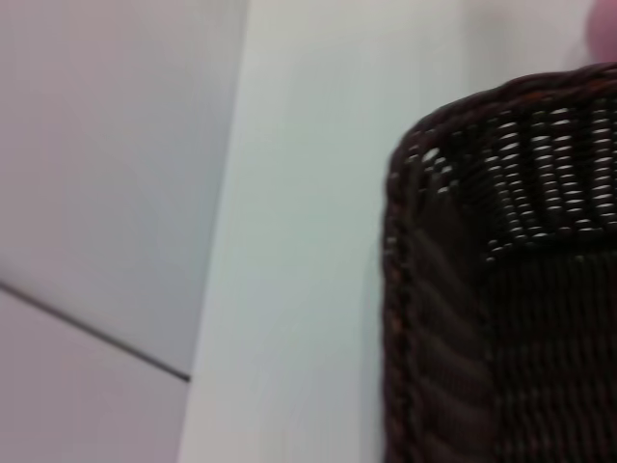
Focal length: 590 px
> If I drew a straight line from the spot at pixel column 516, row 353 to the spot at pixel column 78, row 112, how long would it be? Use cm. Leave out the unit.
31.7
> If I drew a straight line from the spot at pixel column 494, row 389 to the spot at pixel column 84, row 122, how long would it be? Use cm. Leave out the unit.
31.0
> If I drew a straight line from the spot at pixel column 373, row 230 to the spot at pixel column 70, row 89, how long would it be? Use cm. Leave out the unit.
22.3
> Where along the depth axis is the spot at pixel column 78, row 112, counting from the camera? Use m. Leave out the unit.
0.361
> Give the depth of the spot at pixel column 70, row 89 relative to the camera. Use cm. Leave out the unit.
35.7
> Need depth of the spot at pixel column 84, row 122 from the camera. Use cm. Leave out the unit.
36.4
